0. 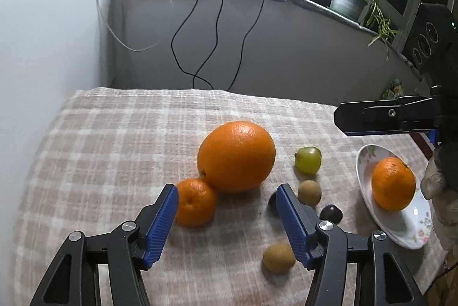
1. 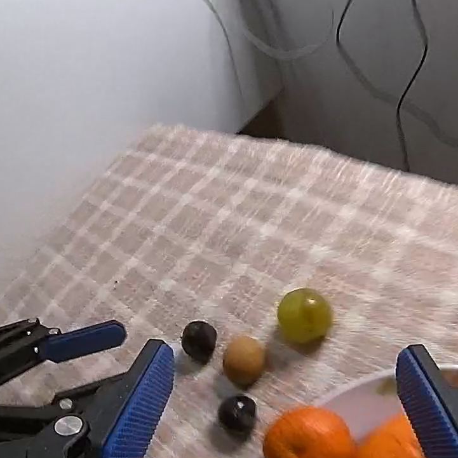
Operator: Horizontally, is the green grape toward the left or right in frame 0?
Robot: right
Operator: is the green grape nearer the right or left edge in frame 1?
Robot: right
